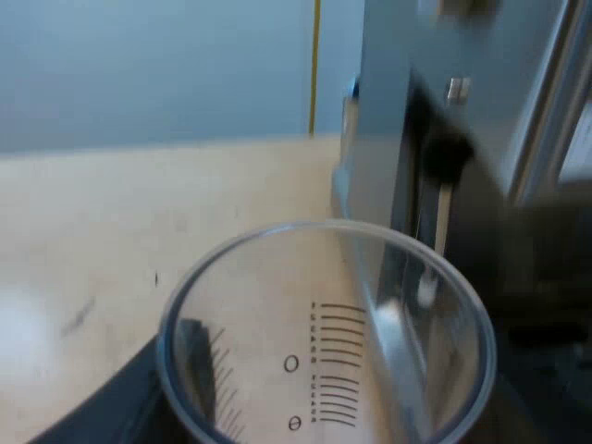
the espresso machine at x=462, y=111 depth (from camera): 23.9 centimeters
camera range to pixel x=27, y=372: 41.5 centimeters
pixel x=135, y=68 camera range: 102.2 centimeters
farther target (pixel x=459, y=248, pixel x=444, y=124): Pixel x=459, y=248
nearest pick (pixel x=393, y=86, pixel x=527, y=323): Pixel x=393, y=86
